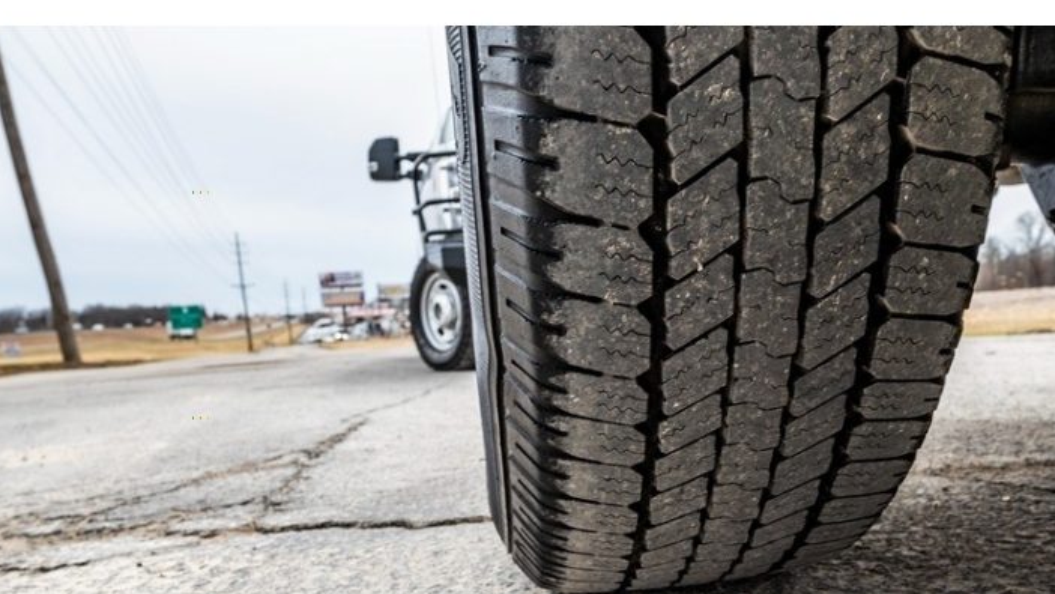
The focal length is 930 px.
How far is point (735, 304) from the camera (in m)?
0.48
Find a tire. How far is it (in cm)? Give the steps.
Position in the image: (717, 280)
Opposite edges: (564, 587), (843, 27)
Apparent size = sqrt((843 - 564)^2 + (587 - 27)^2) = 626 px
Physical size: about 32.0 cm
Distance = focal length * physical size / apparent size = 930 * 32.0 / 626 = 47.5 cm
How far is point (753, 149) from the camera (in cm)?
44.4
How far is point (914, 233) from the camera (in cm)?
47.9
